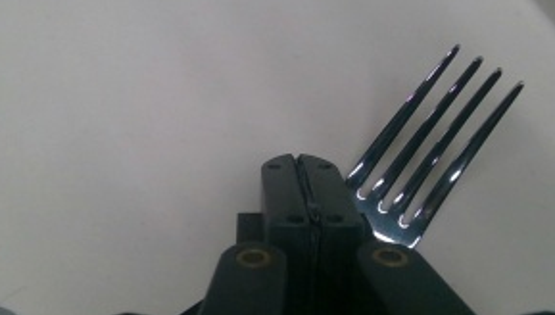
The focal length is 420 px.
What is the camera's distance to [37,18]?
0.403ft

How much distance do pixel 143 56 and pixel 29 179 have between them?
48 mm

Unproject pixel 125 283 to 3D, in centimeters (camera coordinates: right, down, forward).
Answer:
(-4.2, 3.4, 11.2)

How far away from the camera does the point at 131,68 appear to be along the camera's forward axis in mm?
121

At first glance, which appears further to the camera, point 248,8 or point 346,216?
point 248,8

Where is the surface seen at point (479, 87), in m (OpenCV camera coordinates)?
(0.056, -0.020, 0.120)

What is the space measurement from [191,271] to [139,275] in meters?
0.014

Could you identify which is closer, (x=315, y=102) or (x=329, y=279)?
(x=329, y=279)

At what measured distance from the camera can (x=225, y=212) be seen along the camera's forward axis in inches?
4.52

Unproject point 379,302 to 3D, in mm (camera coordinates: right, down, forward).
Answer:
(15, 21, 61)

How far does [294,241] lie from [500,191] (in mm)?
71

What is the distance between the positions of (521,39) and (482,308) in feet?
0.247

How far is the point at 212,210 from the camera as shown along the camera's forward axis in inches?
4.52

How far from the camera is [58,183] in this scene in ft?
0.379

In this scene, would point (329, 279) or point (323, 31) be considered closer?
point (329, 279)

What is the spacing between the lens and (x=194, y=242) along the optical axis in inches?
4.47

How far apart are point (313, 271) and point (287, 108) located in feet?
0.182

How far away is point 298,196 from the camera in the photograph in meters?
0.082

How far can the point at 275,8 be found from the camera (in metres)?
0.123

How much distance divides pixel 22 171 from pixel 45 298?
0.036 m

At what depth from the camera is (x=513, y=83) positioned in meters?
0.120
